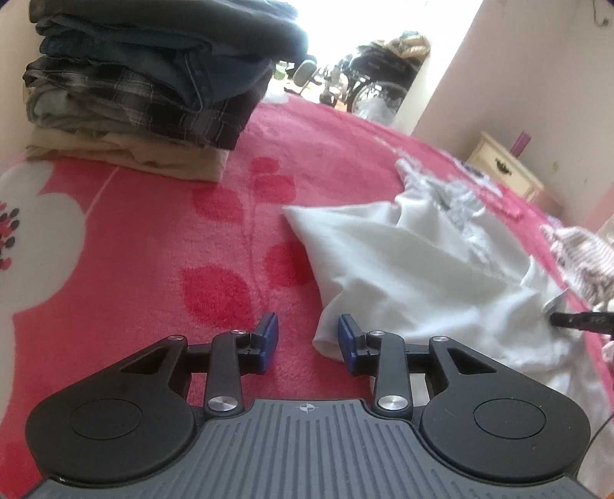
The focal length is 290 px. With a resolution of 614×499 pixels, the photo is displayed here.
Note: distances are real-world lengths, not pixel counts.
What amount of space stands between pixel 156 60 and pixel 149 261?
15.3 cm

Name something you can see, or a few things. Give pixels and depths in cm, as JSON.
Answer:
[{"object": "white button shirt", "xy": [415, 269], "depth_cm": 21.8}, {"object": "cream nightstand", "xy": [503, 169], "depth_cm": 123.0}, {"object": "pink floral blanket", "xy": [154, 246], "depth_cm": 17.6}]

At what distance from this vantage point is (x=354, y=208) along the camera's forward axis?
28.1cm

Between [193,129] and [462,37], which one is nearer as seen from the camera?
[193,129]

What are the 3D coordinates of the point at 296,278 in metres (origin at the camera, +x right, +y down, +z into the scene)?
(-0.010, 0.018, 0.206)

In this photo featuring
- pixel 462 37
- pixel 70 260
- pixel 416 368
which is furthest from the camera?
pixel 462 37

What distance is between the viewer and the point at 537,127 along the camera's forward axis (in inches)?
49.03

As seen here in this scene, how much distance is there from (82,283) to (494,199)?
73.9cm

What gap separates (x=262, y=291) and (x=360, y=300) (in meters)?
0.07

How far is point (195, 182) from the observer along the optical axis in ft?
0.78

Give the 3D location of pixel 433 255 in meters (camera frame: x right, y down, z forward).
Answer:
(0.107, 0.001, 0.232)

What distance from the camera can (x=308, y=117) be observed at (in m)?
0.43

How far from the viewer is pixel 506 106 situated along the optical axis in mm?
1276

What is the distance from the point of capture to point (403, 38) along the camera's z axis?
141.6cm

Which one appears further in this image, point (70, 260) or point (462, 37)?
point (462, 37)

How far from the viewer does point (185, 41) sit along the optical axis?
0.14m

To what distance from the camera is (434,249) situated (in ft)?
0.77
